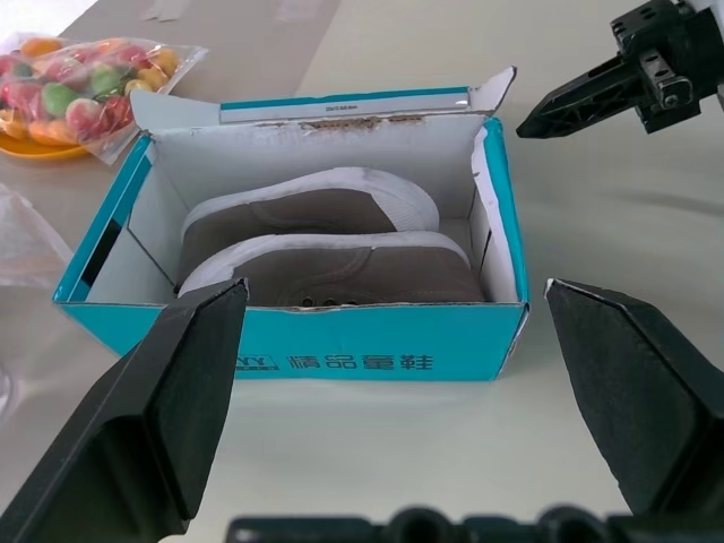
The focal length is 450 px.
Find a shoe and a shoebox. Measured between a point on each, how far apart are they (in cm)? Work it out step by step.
Shoe: at (292, 270), depth ≈ 22.9 cm
Shoebox: at (199, 152), depth ≈ 27.5 cm
Gap across the image ≈ 9.8 cm
Depth gap = 27.5 - 22.9 = 4.6 cm
Straight-line distance = √(gap across the image² + depth gap²) = √(9.8² + 4.6²) = 10.8 cm
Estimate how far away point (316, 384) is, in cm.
25.1
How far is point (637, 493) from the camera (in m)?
0.071
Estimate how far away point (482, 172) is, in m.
0.233
